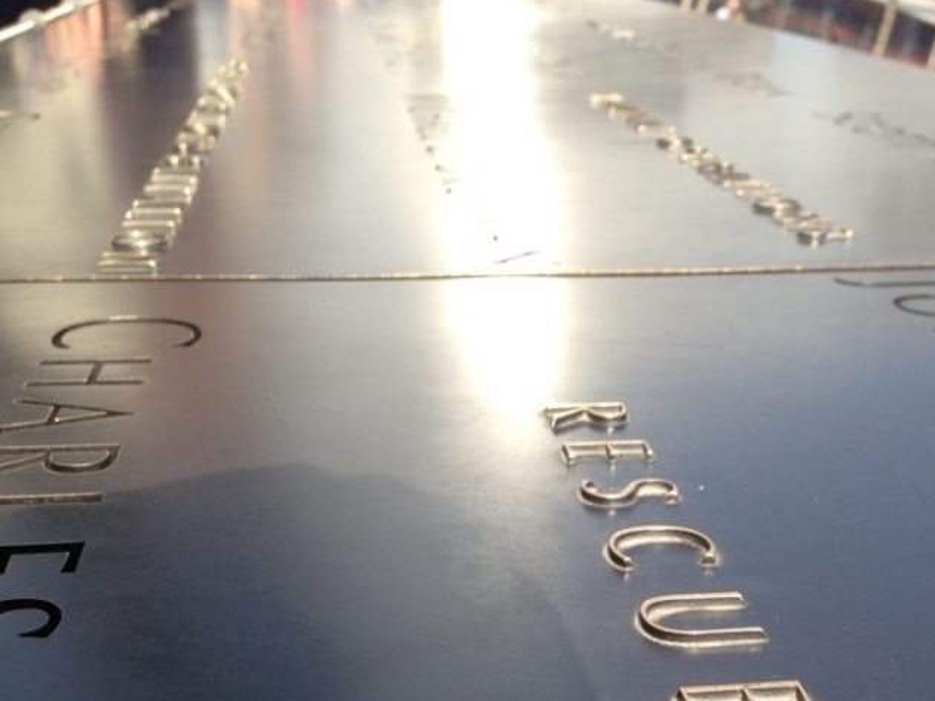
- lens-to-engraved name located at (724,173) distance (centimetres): 110
